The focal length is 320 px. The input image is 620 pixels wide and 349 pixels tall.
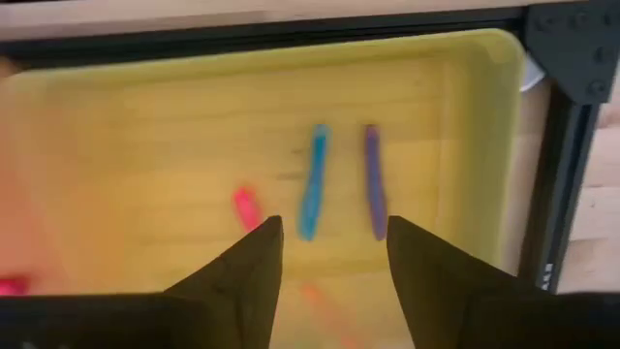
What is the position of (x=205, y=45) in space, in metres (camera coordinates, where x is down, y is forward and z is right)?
(-0.082, 0.195, -0.063)

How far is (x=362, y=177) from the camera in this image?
238 millimetres

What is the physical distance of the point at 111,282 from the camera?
0.262m

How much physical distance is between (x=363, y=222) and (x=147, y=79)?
188 millimetres

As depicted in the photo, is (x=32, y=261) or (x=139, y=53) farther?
(x=32, y=261)

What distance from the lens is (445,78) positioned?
0.215m

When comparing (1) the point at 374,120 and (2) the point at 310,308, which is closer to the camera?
(1) the point at 374,120

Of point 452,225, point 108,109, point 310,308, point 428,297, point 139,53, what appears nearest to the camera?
point 428,297

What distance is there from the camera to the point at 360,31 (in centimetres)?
19.4

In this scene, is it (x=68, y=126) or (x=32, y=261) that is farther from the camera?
(x=32, y=261)

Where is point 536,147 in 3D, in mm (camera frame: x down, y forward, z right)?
(-22, 233, 173)

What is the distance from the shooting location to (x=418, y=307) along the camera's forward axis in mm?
82

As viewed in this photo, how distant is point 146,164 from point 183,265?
0.088 m

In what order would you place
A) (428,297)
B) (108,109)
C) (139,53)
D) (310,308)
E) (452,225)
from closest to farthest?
(428,297), (139,53), (108,109), (452,225), (310,308)

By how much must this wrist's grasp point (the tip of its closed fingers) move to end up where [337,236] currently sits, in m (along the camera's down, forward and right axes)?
(0.030, 0.144, 0.015)

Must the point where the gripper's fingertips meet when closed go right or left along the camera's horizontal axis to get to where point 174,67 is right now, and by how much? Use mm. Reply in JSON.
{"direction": "left", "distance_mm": 78}

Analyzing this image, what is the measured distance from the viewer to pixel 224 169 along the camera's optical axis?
0.233 m

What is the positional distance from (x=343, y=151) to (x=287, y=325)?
166 mm

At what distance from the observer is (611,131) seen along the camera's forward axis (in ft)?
0.757

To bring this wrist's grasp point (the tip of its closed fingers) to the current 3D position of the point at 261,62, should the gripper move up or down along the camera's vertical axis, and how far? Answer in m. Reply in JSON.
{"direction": "up", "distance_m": 0.084}

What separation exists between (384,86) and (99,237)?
0.248 m

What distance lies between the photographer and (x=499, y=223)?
0.195m

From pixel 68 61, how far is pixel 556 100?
0.325 m

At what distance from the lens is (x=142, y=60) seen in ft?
0.644

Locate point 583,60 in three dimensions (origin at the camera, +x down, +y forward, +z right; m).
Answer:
(-0.073, 0.196, 0.175)

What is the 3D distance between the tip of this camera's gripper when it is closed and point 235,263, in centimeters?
4.7

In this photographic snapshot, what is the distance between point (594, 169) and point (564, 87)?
3.40 inches
